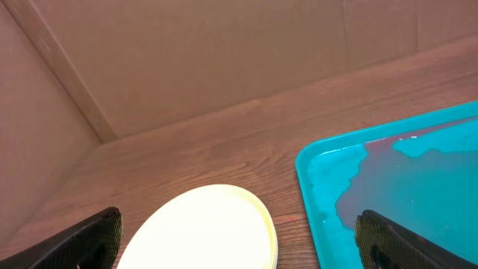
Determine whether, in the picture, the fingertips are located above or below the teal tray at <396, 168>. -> Below.
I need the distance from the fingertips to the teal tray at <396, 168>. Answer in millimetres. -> Approx. 276 millimetres.
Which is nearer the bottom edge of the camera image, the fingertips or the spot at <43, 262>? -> The spot at <43, 262>.
